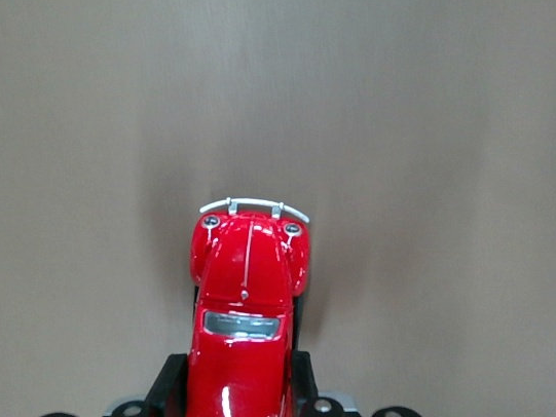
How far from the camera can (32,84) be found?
0.518 feet

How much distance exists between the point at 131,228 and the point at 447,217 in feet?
0.426

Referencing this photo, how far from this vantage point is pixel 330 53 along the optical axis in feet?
0.517

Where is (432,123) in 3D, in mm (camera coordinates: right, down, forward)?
(61, -33, 160)

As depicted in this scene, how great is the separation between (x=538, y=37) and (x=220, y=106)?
4.91 inches

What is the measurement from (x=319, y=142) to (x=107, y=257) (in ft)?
0.327

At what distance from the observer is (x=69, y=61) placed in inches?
6.19

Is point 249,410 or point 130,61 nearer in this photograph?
point 249,410

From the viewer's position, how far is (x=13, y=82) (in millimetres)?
158

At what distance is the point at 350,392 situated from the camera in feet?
0.556

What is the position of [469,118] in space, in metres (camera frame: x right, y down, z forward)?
(0.075, -0.035, 0.160)

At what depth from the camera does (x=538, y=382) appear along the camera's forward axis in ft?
0.555

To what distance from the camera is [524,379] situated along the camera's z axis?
0.169 meters

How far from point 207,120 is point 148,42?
38mm

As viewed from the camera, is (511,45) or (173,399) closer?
(173,399)

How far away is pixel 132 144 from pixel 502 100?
14.8cm

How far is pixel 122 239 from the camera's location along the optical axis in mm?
163

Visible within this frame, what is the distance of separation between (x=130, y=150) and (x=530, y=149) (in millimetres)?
160

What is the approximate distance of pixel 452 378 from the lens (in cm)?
16.9

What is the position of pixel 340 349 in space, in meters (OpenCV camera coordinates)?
(0.027, 0.060, 0.168)
